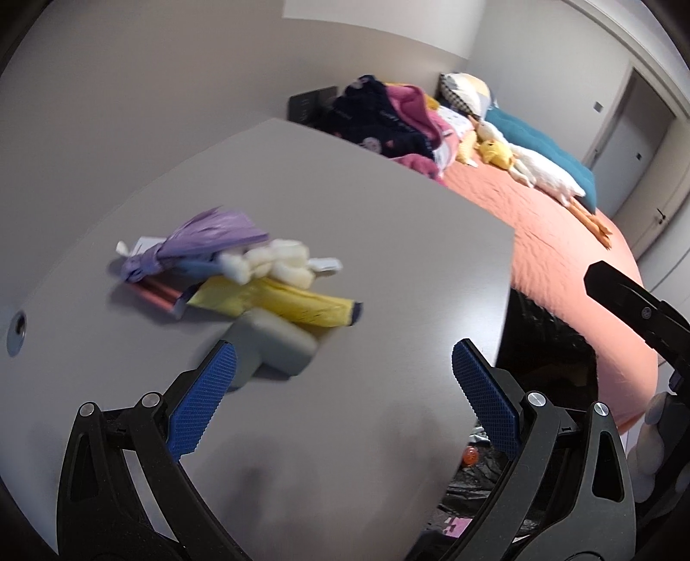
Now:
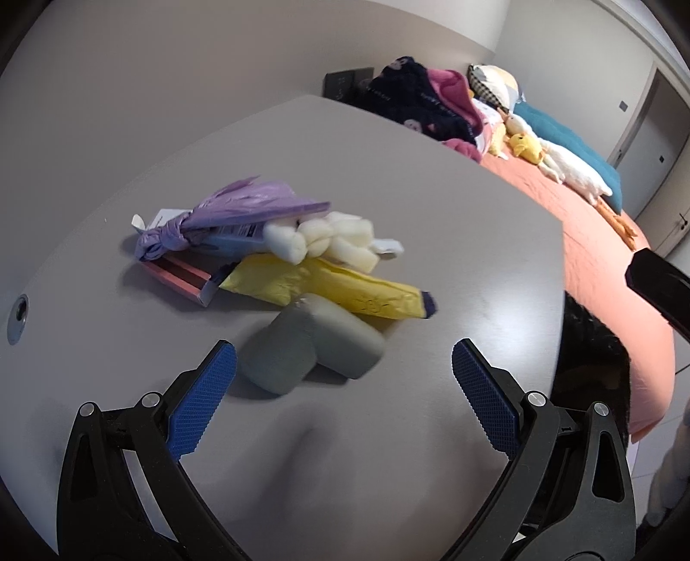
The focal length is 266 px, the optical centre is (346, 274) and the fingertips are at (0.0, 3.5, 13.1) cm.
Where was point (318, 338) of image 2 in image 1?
[259, 342]
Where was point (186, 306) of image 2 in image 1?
[163, 319]
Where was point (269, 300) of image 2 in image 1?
[226, 313]
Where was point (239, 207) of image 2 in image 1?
[200, 239]
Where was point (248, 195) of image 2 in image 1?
[209, 226]
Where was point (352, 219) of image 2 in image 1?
[289, 245]
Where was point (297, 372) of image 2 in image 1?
[247, 371]
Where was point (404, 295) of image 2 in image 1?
[333, 307]
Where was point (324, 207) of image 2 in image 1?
[264, 238]
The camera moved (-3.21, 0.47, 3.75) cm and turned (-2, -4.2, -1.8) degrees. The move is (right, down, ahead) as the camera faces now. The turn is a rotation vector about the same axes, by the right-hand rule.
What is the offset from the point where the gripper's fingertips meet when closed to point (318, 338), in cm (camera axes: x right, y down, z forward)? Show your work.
Same point in image 1: (259, 342)
Lens distortion: too large to triangulate
Depth by eye ≈ 13.2 cm
Right of the camera = (x - centre x) · depth / focal length = (318 - 346) · 13.2 / 266 = -1.4 cm
Down from the camera = (y - centre y) · depth / focal length = (338 - 274) · 13.2 / 266 = 3.2 cm
Offset = (right, down, depth) - fingertips = (-1.4, 3.2, 13.2) - (0.0, 3.5, 13.1) = (-1.4, -0.3, 0.1) cm
Between the fingers? yes
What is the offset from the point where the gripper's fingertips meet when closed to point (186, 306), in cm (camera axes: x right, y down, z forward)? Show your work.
Same point in image 1: (163, 319)
Lens distortion: too large to triangulate
Depth by eye ≈ 16.9 cm
Right of the camera ≈ -11.8 cm
Down from the camera ≈ 2.3 cm
Offset = (right, down, depth) - fingertips = (-11.8, 2.3, 16.9) - (0.0, 3.5, 13.1) = (-11.8, -1.2, 3.8) cm
Between the fingers? no
